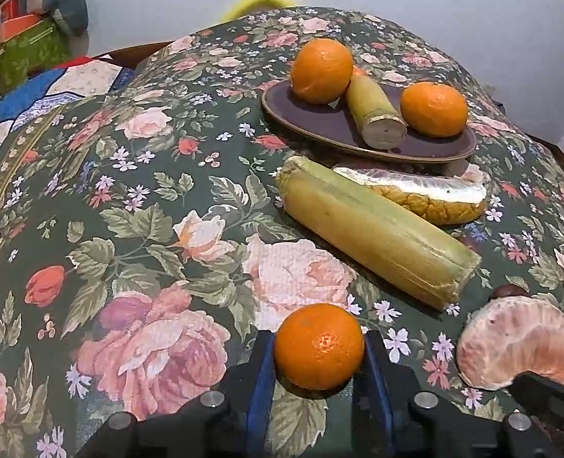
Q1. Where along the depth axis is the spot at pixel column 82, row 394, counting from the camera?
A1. Roughly 0.089 meters

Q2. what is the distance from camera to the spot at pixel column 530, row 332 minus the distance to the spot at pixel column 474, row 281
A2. Roughly -0.042 meters

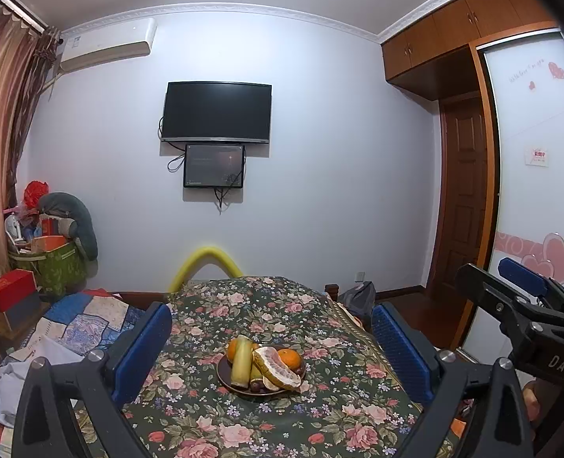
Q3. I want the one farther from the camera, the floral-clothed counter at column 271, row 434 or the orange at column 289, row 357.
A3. The orange

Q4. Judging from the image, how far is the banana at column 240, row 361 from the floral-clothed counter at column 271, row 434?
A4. Roughly 0.163 meters

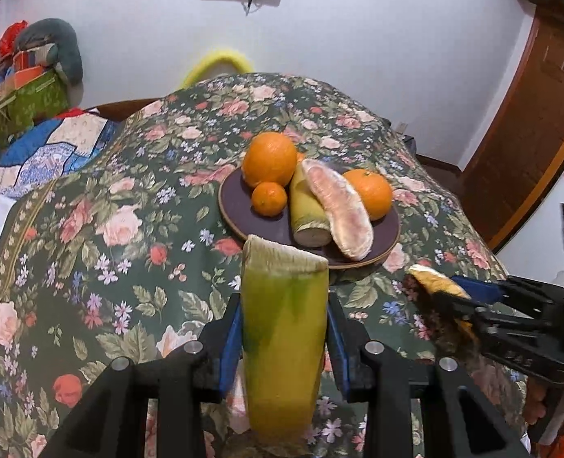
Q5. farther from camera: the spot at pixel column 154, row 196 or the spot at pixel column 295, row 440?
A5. The spot at pixel column 154, row 196

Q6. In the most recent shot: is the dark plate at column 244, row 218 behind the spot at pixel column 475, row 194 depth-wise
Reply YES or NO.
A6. NO

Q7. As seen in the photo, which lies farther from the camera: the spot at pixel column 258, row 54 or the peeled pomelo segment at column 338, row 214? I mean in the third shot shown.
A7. The spot at pixel column 258, row 54

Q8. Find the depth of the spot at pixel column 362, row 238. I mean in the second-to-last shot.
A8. Roughly 1.926 meters

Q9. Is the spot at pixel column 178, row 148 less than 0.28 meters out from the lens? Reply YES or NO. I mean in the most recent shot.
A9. NO

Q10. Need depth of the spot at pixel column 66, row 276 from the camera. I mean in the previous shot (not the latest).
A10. Roughly 1.070 meters

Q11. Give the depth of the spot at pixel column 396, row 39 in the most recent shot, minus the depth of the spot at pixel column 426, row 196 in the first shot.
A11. 0.887 meters

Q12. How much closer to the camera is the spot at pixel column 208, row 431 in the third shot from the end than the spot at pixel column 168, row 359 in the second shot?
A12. 0.386 meters

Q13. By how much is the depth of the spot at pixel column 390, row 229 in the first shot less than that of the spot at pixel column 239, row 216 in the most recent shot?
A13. 0.089 meters

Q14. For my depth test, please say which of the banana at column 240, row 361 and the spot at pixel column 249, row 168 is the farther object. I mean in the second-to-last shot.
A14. The spot at pixel column 249, row 168

